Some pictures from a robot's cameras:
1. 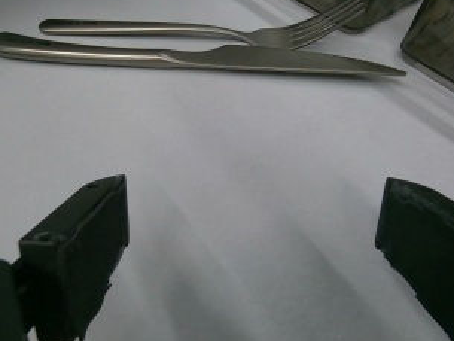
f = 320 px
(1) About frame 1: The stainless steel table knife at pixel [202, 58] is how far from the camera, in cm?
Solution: approximately 17.4 cm
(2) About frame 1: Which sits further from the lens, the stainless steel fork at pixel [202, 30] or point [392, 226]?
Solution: the stainless steel fork at pixel [202, 30]
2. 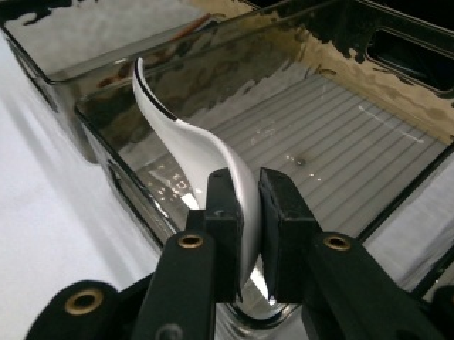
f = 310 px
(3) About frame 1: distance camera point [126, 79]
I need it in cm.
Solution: approximately 17.3 cm
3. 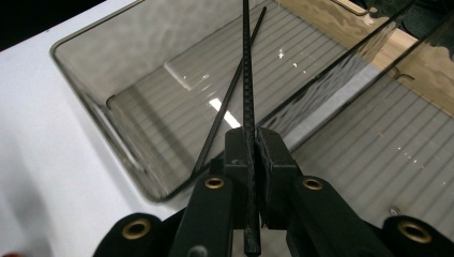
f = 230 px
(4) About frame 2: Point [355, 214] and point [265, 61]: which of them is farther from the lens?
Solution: point [265, 61]
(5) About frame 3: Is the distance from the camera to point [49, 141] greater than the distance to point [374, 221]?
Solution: yes
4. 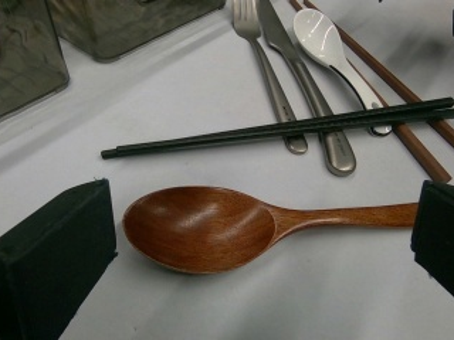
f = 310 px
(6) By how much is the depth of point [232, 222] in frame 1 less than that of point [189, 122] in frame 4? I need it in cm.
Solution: 6.8 cm
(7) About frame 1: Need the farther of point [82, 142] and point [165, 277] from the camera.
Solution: point [82, 142]
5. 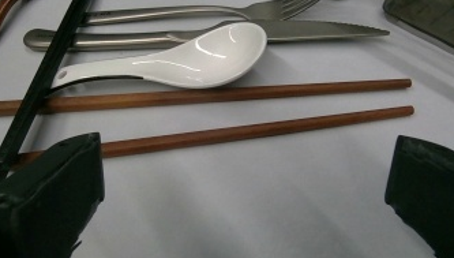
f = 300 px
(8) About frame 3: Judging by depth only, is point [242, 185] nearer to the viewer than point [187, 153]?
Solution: yes
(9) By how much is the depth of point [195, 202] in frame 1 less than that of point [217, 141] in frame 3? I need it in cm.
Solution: 8.6 cm
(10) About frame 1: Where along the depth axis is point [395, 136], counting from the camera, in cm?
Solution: approximately 15.1 cm
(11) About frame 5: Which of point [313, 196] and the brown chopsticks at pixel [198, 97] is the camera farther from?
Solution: the brown chopsticks at pixel [198, 97]
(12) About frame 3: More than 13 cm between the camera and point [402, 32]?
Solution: yes
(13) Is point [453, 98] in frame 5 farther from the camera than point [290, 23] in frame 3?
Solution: no
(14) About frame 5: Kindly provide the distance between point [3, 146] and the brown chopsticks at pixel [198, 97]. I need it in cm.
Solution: approximately 9.9 cm
